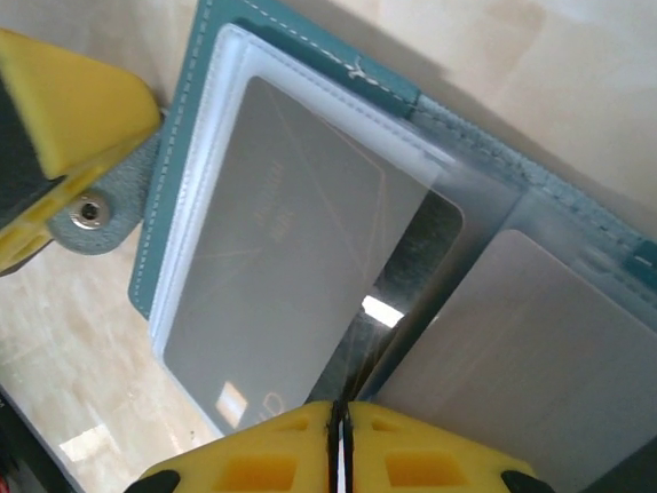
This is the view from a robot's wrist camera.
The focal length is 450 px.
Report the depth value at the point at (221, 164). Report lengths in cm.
10.4 centimeters, roughly.
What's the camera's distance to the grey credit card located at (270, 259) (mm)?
Approximately 100 millimeters.
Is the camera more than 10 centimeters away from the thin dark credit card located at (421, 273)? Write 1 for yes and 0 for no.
0
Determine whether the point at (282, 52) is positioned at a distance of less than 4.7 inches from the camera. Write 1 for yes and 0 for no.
1
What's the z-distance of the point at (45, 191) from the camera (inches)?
The camera is 4.0 inches from the point at (45, 191).
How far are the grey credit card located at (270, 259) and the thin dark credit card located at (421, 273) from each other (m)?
Just about 0.036 meters.
